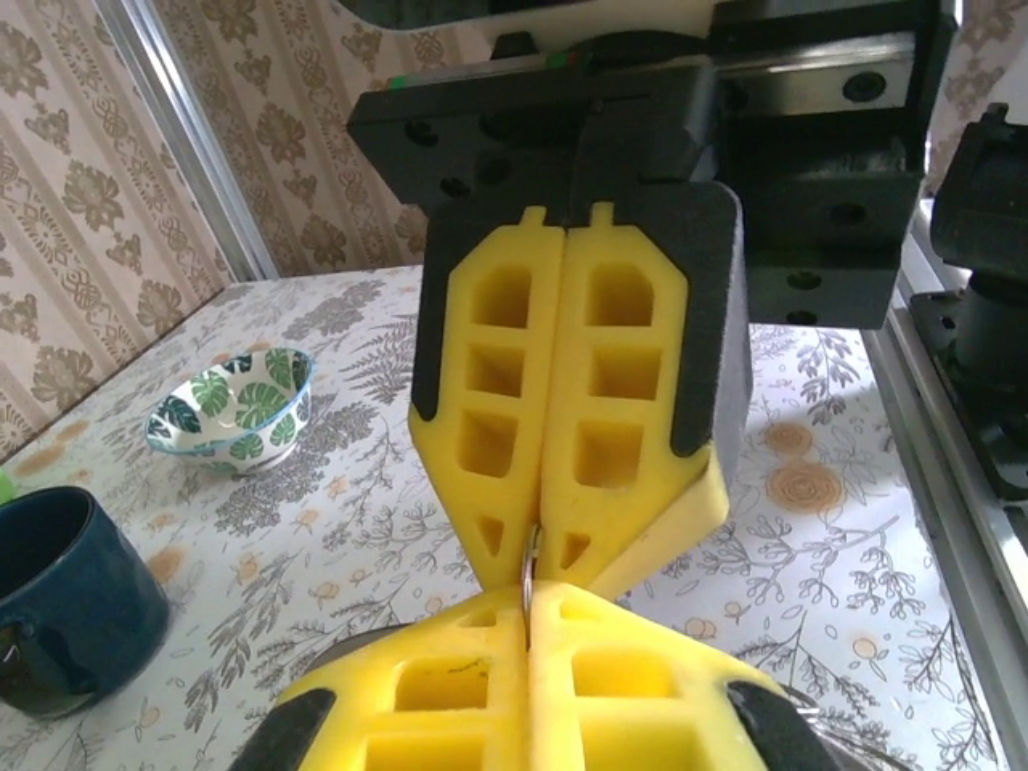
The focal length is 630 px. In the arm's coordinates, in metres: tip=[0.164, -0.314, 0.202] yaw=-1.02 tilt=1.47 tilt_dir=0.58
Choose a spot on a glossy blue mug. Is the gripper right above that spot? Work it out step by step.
Glossy blue mug: pixel (84, 609)
Where the gripper would land: (531, 615)
Offset right in the picture: about -0.248 m
Offset up in the picture: about 0.135 m
Picture right, in the arm's axes = (cos(yaw), sin(yaw)) = (cos(-1.02), sin(-1.02)) = (0.523, -0.852)
Picture up, in the arm's axes = (-sin(yaw), cos(yaw)) = (0.852, 0.523)
Move = offset right * picture right + offset up * picture up = -0.248 * (0.523, -0.852) + 0.135 * (0.852, 0.523) = (-0.015, 0.282) m
Target = tip + move = (0.164, -0.314) + (-0.015, 0.282) = (0.149, -0.032) m
Length of the move = sqrt((-0.015)^2 + 0.282^2) = 0.282 m
Lined up (within 0.02 m)? 0.282 >= 0.02, so no
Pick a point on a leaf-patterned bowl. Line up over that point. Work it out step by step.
Leaf-patterned bowl: pixel (254, 432)
Where the gripper would land: (531, 615)
Offset right in the picture: about -0.211 m
Offset up in the picture: about 0.270 m
Picture right, in the arm's axes = (cos(yaw), sin(yaw)) = (cos(-1.02), sin(-1.02)) = (0.523, -0.852)
Picture up, in the arm's axes = (-sin(yaw), cos(yaw)) = (0.852, 0.523)
Move = offset right * picture right + offset up * picture up = -0.211 * (0.523, -0.852) + 0.270 * (0.852, 0.523) = (0.120, 0.321) m
Target = tip + move = (0.164, -0.314) + (0.120, 0.321) = (0.284, 0.007) m
Length of the move = sqrt(0.120^2 + 0.321^2) = 0.343 m
Lined up to begin with (within 0.02 m)? 0.343 >= 0.02, so no
